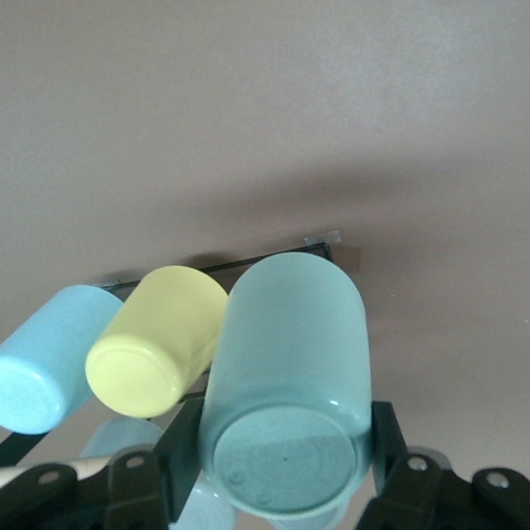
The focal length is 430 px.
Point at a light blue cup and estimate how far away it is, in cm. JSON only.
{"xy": [286, 419], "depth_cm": 13.1}
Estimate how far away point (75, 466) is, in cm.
23.9
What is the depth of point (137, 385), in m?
0.233
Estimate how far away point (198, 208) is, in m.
0.373
